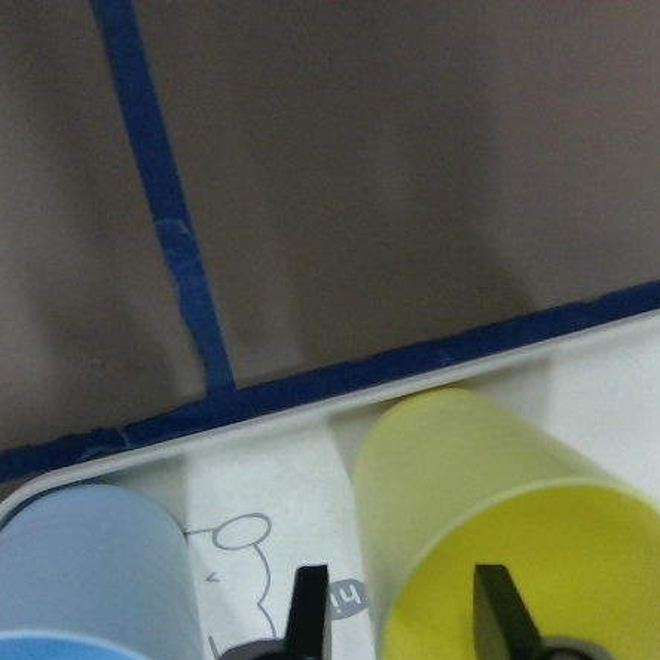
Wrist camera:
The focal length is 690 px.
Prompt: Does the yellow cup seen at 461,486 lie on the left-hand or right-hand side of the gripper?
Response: Looks like right.

